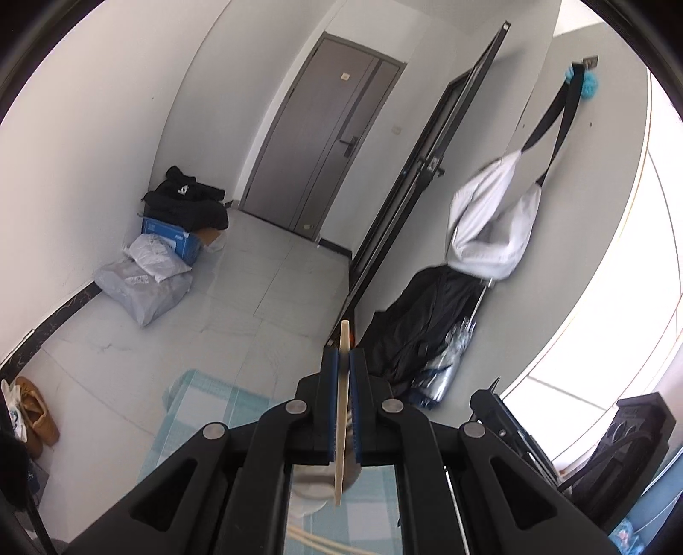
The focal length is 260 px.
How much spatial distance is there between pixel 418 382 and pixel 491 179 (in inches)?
18.76

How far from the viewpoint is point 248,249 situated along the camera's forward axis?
1.812 m

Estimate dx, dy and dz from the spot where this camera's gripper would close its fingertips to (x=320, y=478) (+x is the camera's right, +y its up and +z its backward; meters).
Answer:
(-0.023, -0.185, -0.122)

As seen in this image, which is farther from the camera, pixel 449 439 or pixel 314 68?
pixel 314 68

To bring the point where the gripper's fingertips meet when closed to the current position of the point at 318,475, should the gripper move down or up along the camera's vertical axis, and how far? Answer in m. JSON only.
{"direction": "down", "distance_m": 0.181}

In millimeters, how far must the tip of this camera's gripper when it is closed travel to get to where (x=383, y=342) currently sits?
495

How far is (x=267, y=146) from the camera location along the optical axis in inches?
84.02

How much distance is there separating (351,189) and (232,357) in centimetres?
187.9

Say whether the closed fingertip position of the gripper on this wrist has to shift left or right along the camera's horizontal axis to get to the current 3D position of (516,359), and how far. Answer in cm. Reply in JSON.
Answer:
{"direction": "right", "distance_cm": 33.1}

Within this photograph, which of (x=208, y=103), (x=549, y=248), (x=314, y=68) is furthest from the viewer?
(x=314, y=68)

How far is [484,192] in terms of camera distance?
1.507 feet

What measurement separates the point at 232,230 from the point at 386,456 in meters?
2.155

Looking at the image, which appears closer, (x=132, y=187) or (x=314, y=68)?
(x=132, y=187)

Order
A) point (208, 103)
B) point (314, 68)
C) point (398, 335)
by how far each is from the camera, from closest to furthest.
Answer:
point (398, 335)
point (208, 103)
point (314, 68)

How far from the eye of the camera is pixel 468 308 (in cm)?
55.2

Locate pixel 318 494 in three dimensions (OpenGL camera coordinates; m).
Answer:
(-0.026, -0.237, -0.239)

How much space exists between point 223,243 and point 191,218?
0.624 meters

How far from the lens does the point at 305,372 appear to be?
3.646ft

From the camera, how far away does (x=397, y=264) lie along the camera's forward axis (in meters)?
1.188

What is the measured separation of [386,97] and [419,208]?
1.541 m

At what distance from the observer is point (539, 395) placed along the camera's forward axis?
0.420 m

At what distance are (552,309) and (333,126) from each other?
7.577 feet

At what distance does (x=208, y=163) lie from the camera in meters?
1.479

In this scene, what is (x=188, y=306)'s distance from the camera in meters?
1.077

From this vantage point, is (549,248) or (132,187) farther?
(132,187)

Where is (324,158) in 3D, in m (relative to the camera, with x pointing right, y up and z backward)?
(-0.149, 1.213, -2.193)

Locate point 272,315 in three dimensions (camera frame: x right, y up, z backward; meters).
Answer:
(-0.358, -0.126, -1.345)
